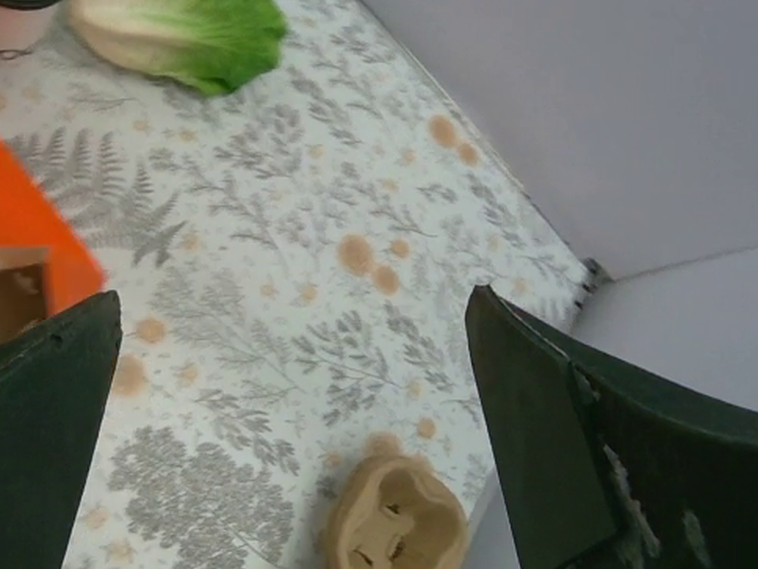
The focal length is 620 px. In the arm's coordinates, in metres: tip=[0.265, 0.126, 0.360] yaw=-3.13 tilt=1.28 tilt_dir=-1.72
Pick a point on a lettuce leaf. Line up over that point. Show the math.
Lettuce leaf: at (182, 8)
Spot straight below the gripper: (68, 407)
Offset right in the picture ≈ 0.033 m
Offset up in the picture ≈ 0.298 m
Picture right, in the arm's axes = (cos(yaw), sin(yaw)) = (cos(-3.13), sin(-3.13)) = (-1.000, -0.012)
Picture up, in the arm's axes = (-sin(yaw), cos(yaw)) = (0.012, -1.000)
Move = offset right × picture right + offset up × picture up = 0.033 × (-1.000, -0.012) + 0.298 × (0.012, -1.000) = (-0.029, -0.298) m
New position = tip + move = (0.265, 0.126) + (-0.029, -0.298) = (0.236, -0.172) m
Distance to move = √((-0.029)² + (-0.298)²) = 0.299 m
Lined up before moving (within 0.02 m)? 0.299 ≥ 0.02, so no
